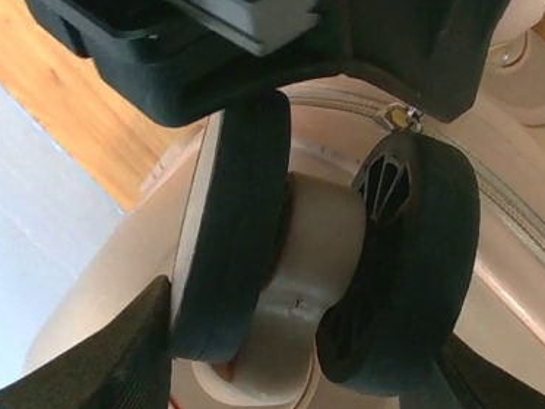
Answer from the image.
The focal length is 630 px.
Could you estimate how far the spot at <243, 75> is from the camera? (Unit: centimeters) 9.5 centimetres.
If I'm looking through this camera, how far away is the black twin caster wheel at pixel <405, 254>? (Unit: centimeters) 10.4 centimetres.
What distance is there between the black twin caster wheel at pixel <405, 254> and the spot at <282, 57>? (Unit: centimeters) 3.8 centimetres.
